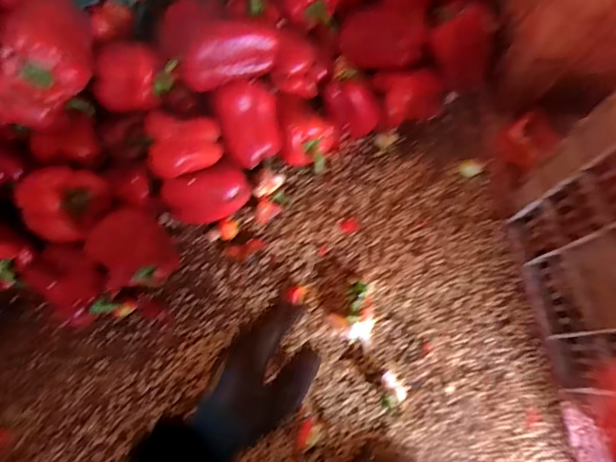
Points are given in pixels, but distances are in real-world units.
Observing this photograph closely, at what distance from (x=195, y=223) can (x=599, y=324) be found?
519mm

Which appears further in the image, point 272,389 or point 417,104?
point 417,104

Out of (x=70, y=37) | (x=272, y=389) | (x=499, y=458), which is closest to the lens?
(x=272, y=389)

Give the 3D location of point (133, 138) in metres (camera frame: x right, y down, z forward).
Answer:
(-0.282, -0.149, 0.668)

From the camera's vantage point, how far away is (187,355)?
0.57 m

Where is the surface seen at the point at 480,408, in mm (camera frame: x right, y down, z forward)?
(225, 231, 538)

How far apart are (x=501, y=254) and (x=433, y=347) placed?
0.16 m

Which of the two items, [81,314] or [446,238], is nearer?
[81,314]

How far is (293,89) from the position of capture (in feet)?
1.84

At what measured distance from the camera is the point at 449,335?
567mm

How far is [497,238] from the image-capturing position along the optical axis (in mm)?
598

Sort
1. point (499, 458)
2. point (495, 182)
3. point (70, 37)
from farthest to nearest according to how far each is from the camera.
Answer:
point (495, 182)
point (499, 458)
point (70, 37)

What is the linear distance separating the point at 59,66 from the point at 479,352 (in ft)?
2.04

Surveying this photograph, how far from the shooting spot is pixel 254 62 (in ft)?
1.69

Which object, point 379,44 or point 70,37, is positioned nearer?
point 70,37

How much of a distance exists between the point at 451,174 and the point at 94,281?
515 mm

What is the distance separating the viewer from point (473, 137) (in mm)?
612

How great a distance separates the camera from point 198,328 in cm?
57.7

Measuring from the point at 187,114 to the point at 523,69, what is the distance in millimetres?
473

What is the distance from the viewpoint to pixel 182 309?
23.07 inches

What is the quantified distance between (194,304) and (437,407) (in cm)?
35.8

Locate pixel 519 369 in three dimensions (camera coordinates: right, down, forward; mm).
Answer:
(284, 187, 553)

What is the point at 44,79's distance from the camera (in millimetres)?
478
